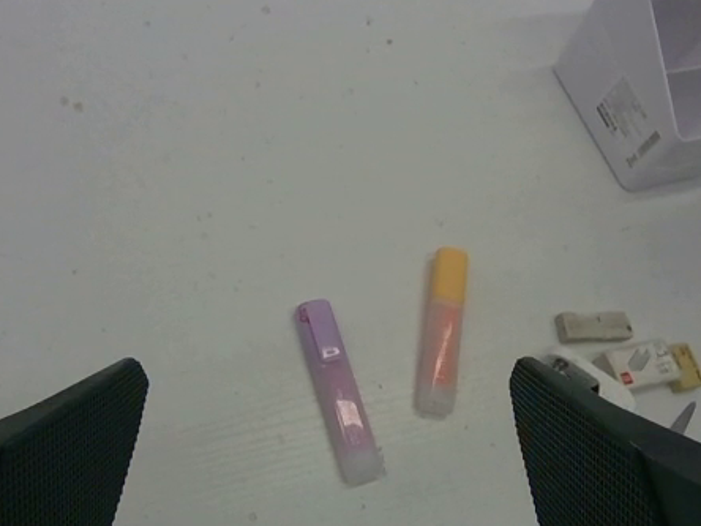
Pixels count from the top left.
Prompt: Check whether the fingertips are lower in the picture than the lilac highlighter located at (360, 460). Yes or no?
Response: no

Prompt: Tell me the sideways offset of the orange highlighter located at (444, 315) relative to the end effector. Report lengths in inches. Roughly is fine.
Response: right: 3 in

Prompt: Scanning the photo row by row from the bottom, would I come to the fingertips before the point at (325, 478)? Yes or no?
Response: no

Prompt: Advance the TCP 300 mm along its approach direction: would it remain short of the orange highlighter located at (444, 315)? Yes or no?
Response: no

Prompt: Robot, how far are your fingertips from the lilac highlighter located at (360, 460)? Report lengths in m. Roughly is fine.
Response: ~0.23 m

